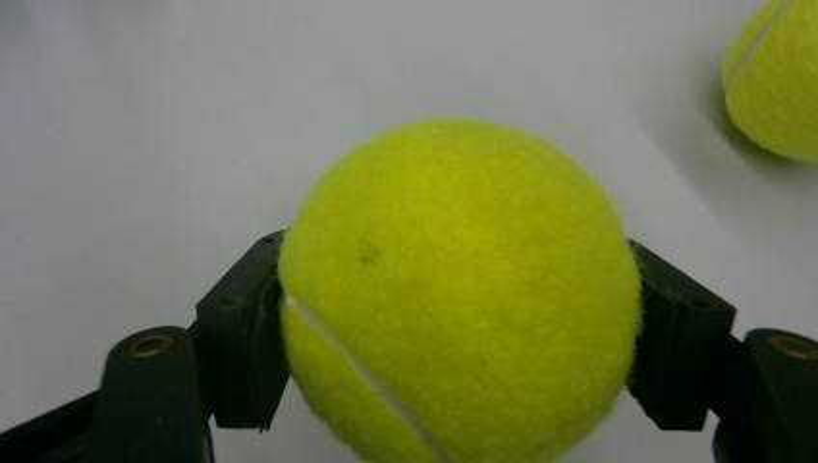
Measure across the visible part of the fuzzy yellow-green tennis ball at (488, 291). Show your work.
Actual span ≈ 5.9 cm
Opposite edges: (284, 291), (637, 291)
Span in pixels = 637 − 284 = 353 px
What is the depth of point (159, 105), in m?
0.174
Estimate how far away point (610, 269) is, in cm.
6.6
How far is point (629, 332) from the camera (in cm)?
6.7
